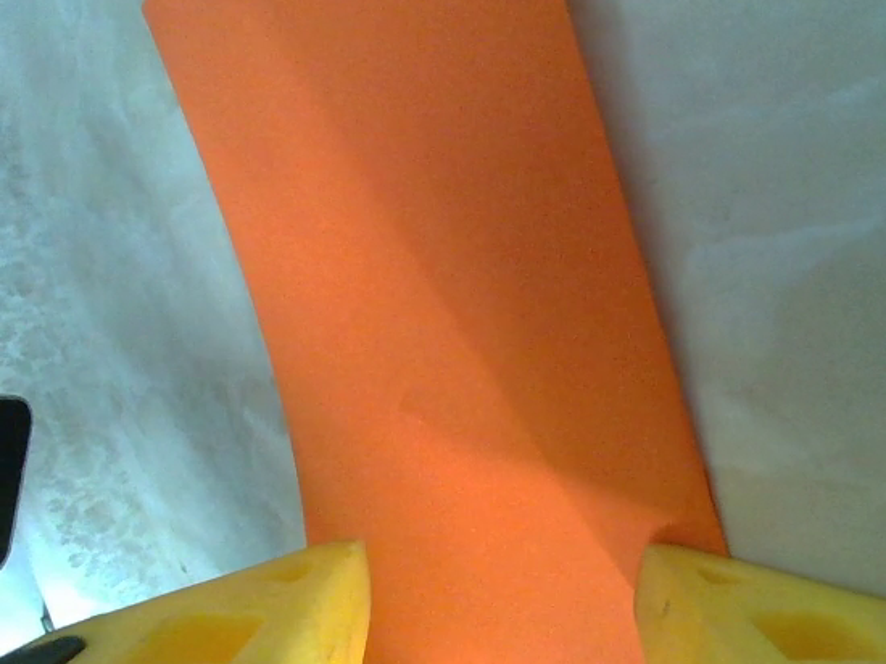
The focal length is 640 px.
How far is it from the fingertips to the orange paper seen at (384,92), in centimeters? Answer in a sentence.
Distance from the claw tips to the orange paper seen at (384,92) is estimated at 7.5 centimeters.

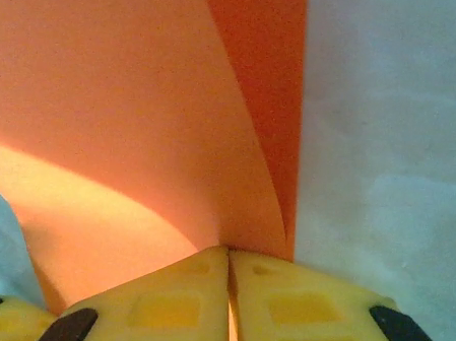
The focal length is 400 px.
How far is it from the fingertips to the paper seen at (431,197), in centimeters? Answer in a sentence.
Distance from the claw tips to the paper seen at (431,197) is estimated at 5.1 centimeters.

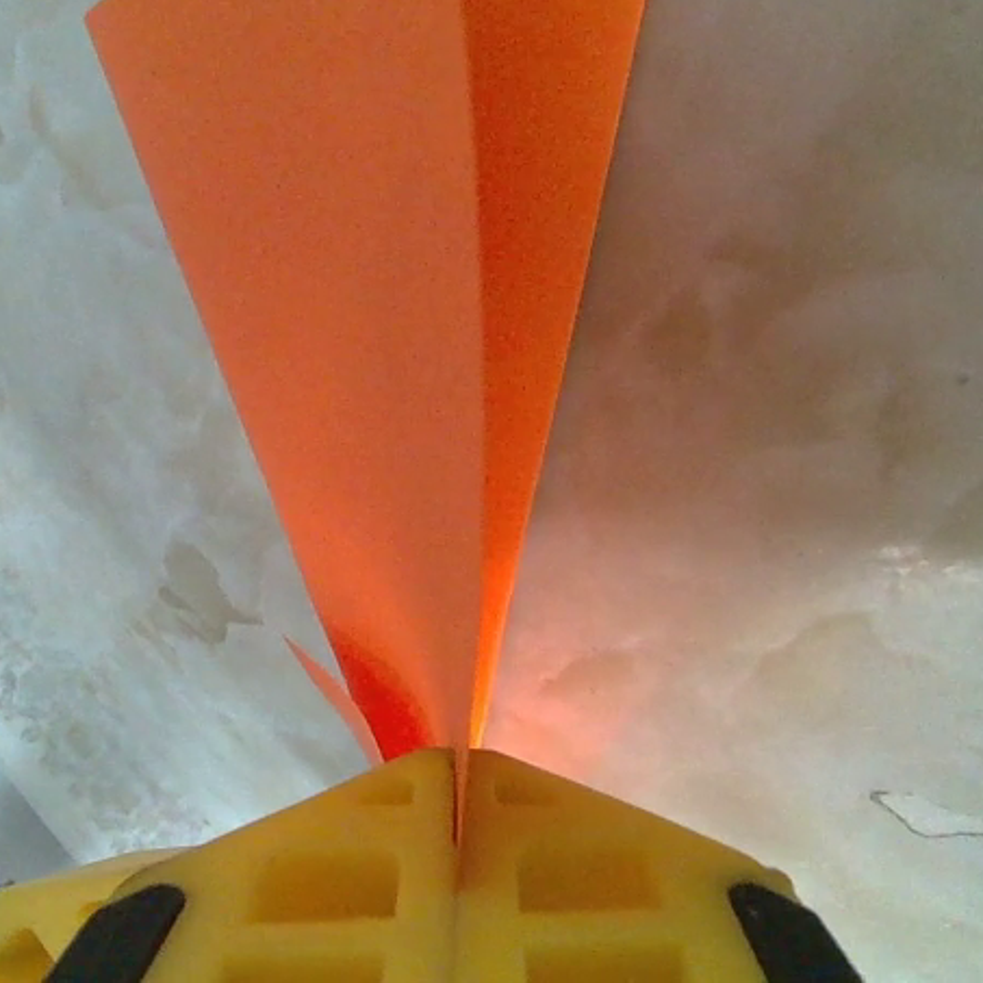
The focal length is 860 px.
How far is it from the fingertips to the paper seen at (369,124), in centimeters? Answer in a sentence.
Distance from the claw tips to the paper seen at (369,124) is estimated at 7.6 centimeters.

